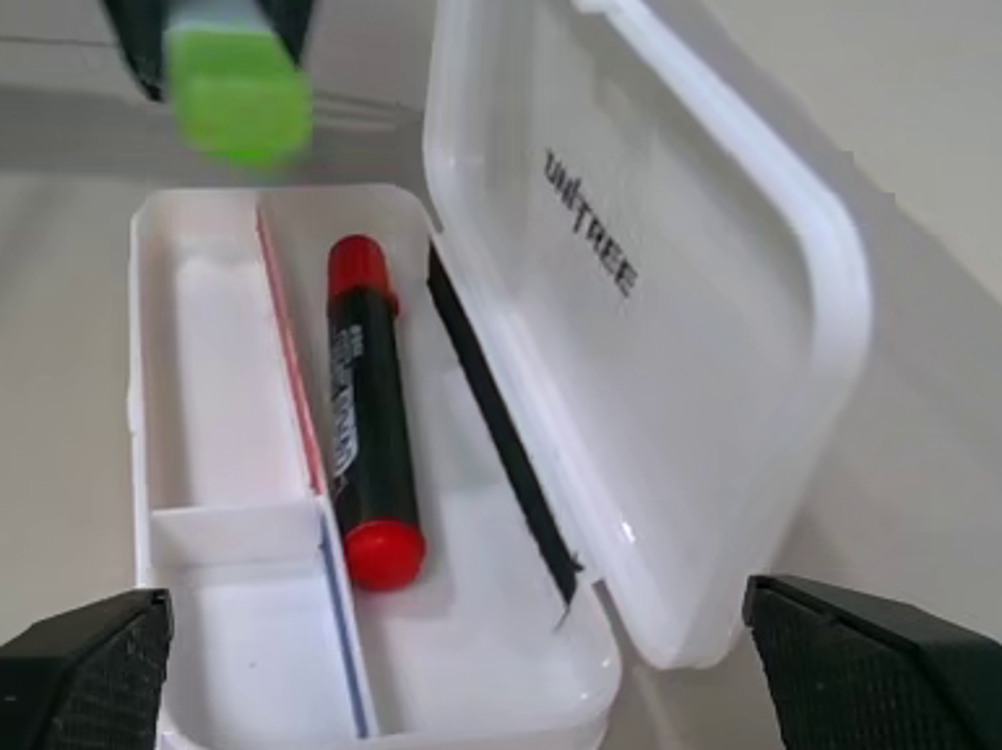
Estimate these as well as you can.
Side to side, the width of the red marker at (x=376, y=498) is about 1.6 centimetres.
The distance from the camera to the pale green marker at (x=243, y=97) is 22.7 centimetres.
